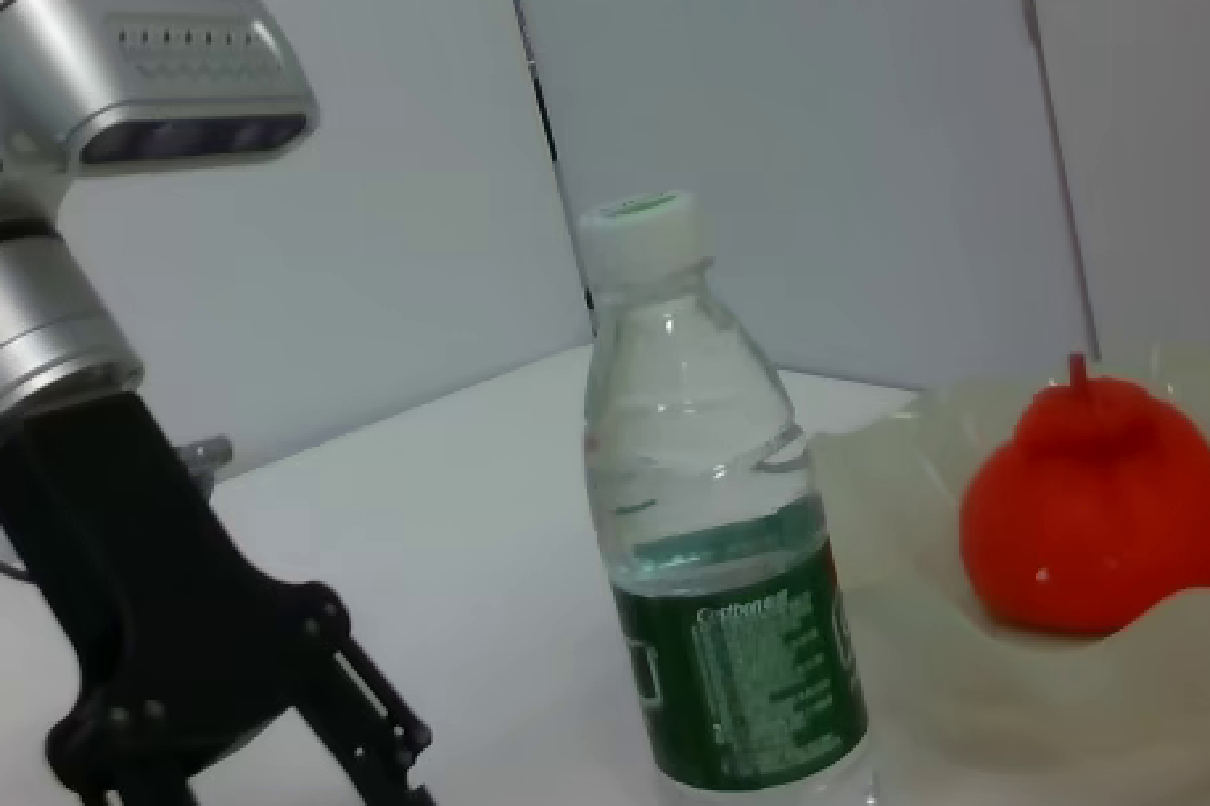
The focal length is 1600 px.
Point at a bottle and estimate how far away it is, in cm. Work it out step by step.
Pixel: (704, 492)
Edge pixels: (603, 558), (821, 504)
Size in the image = √((821 − 603)² + (558 − 504)²) = 225 px
Real size ≈ 5.9 cm
Distance = focal length × real size / size in the image = 1600 × 5.9 / 225 = 42.0 cm
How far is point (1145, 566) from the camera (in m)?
0.487
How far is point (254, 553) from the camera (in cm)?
78.1
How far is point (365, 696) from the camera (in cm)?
40.6
